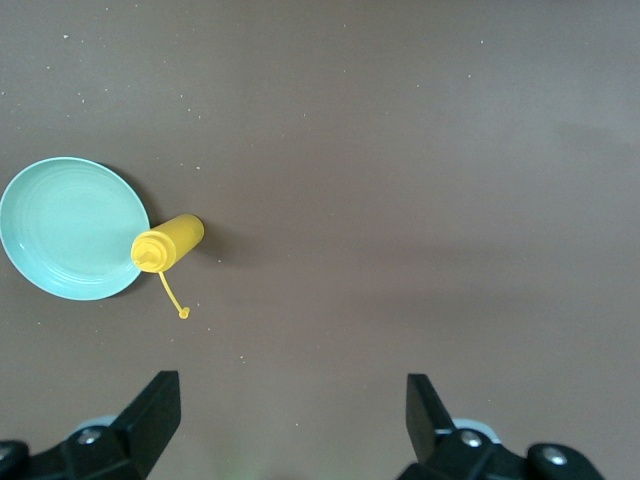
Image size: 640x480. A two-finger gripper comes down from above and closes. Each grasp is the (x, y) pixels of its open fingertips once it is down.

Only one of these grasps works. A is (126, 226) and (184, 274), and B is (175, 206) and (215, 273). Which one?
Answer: A

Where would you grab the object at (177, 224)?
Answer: [[122, 246], [192, 258]]

